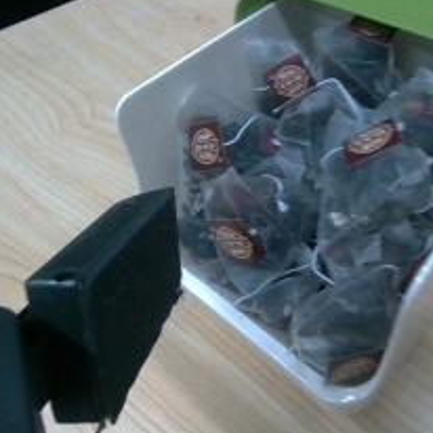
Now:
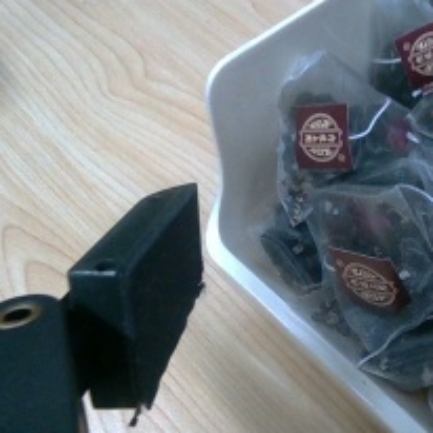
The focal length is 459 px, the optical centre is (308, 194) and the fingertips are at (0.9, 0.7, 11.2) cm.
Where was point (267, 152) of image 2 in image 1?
[172, 162]
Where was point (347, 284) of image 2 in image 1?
[221, 246]
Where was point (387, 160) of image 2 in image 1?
[259, 160]
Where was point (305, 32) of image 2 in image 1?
[196, 70]
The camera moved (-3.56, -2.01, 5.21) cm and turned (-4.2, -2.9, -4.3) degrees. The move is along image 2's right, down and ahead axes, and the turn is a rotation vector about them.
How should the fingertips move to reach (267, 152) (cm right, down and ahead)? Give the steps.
In image 1: (172, 162)
Lens distortion: small
Without the rotation = (172, 162) rotated by (4.2, 2.9, 4.3) degrees = (200, 119)
Disparity in x = 200 - 267 = -67 px
Pixels from centre = 200 - 308 = -108 px
Depth = (focal length * move right - pixels from centre * move ahead) / disparity = (459 * (-3.56) - (-108) * 5.21) / (-67) = (-1634.04 - (-562.68)) / (-67) = -1071.36 / (-67) = 16.0 cm
Right of the camera = (x - centre x) * depth / focal length = (267 - 308) * 16.0 / 459 = -1.4 cm
Down from the camera = (y - centre y) * depth / focal length = (152 - 194) * 16.0 / 459 = -1.5 cm
From the fingertips = (right, down, depth) - fingertips = (-1.4, -1.5, 16.0) - (0.9, 0.7, 11.2) = (-2.3, -2.2, 4.8) cm
Between the fingers? no
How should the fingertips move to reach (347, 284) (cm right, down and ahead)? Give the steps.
In image 1: (221, 246)
Lens distortion: small
Without the rotation = (221, 246) rotated by (4.2, 2.9, 4.3) degrees = (243, 206)
Disparity in x = 243 - 347 = -104 px
Pixels from centre = 243 - 308 = -65 px
Depth = (focal length * move right - pixels from centre * move ahead) / disparity = (459 * (-3.56) - (-65) * 5.21) / (-104) = (-1634.04 - (-338.65)) / (-104) = -1295.39 / (-104) = 12.5 cm
Right of the camera = (x - centre x) * depth / focal length = (347 - 308) * 12.5 / 459 = 1.1 cm
Down from the camera = (y - centre y) * depth / focal length = (284 - 194) * 12.5 / 459 = 2.5 cm
From the fingertips = (right, down, depth) - fingertips = (1.1, 2.5, 12.5) - (0.9, 0.7, 11.2) = (0.2, 1.8, 1.3) cm
Between the fingers? no
